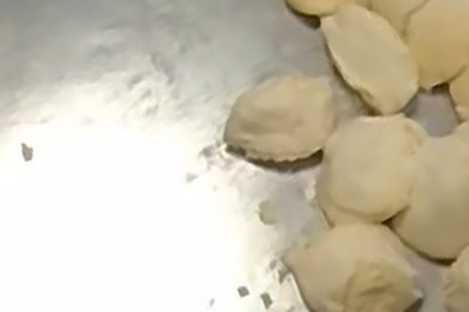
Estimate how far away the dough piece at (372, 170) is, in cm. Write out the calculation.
Edge pixels: (419, 126), (331, 223)
True span ≈ 6.0 cm
Span in pixels = √((419 - 331)² + (223 - 126)²) = 131 px
Focal length ≈ 1020 px
Depth = focal length × true span / span in pixels = 1020 × 6.0 / 131 = 46.7 cm
